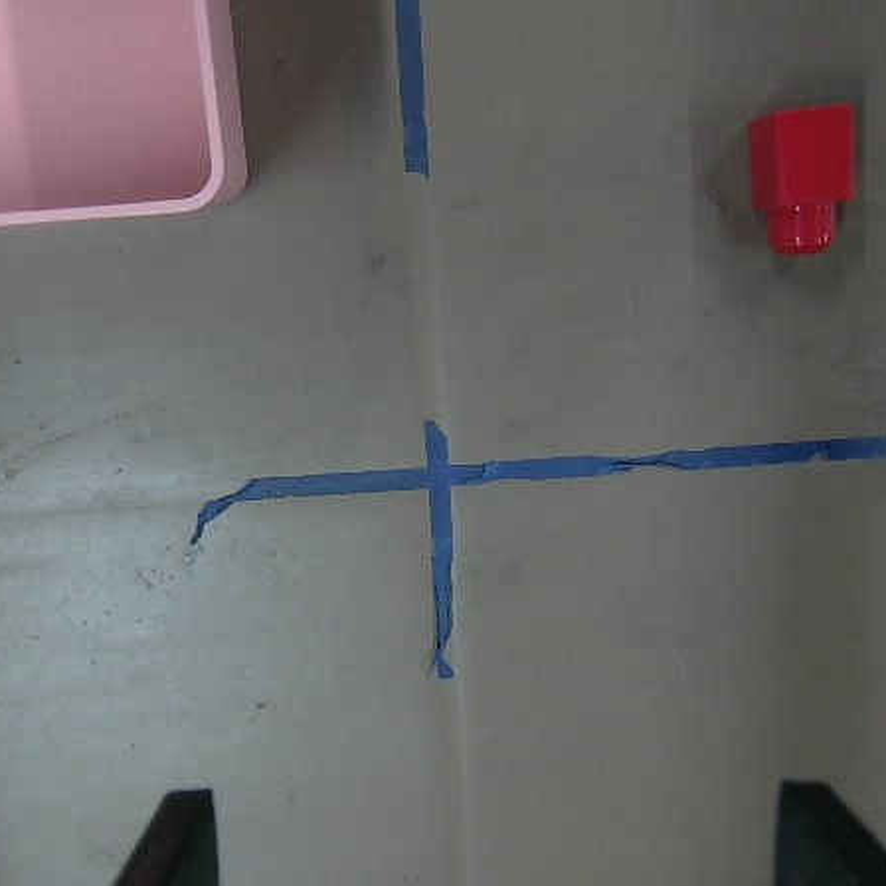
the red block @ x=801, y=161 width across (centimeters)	4.1
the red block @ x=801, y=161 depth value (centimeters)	36.7
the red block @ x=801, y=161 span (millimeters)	58
